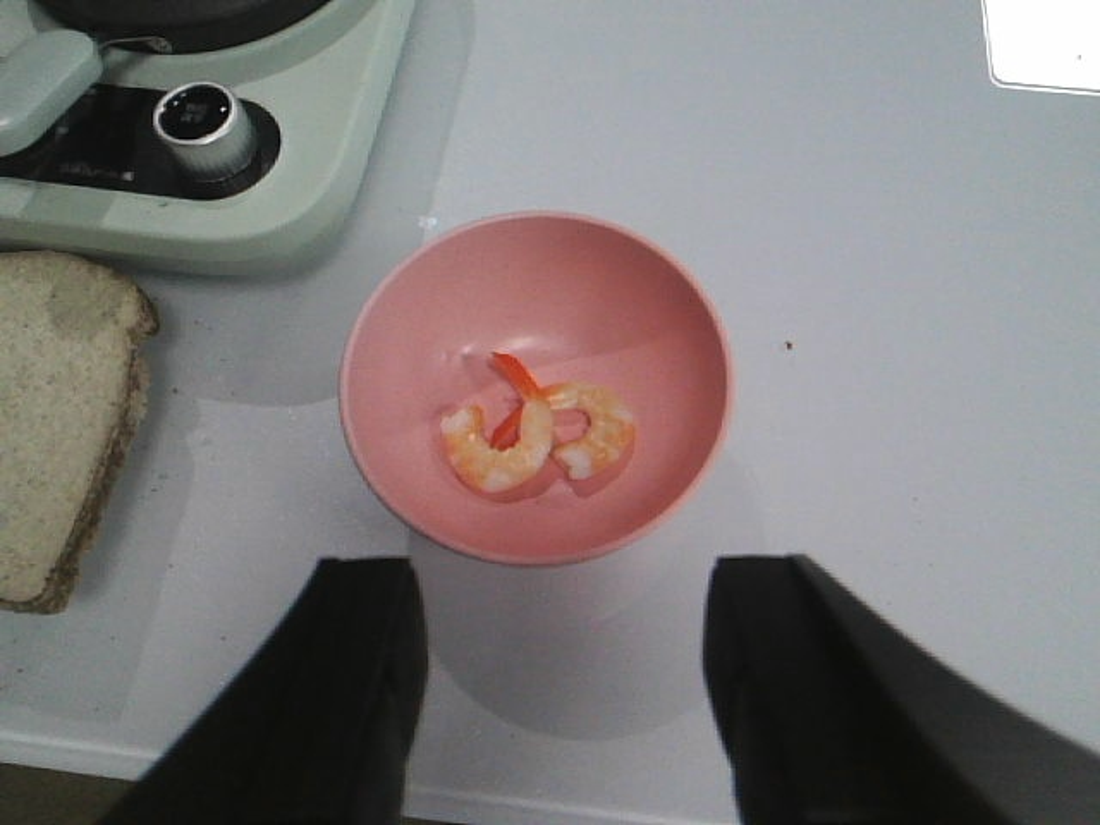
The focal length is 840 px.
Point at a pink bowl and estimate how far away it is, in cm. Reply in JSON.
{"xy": [571, 293], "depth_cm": 33.4}
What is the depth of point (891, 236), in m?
0.38
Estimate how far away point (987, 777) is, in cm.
6.6
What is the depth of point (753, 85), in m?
0.42
